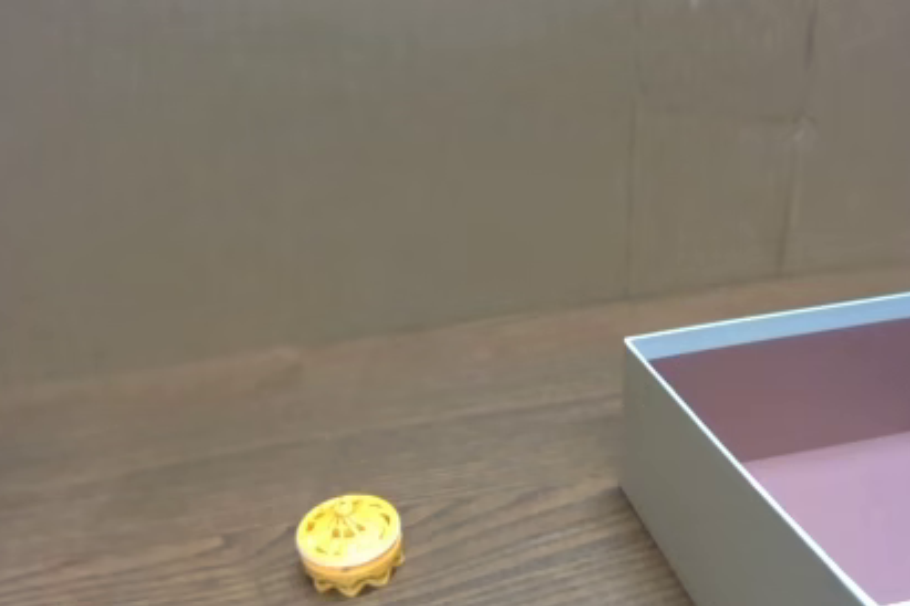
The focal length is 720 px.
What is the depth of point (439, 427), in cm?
47.1
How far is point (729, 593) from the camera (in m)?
0.283
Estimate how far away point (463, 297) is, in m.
0.606
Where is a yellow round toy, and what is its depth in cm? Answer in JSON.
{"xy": [350, 531], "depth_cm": 34.8}
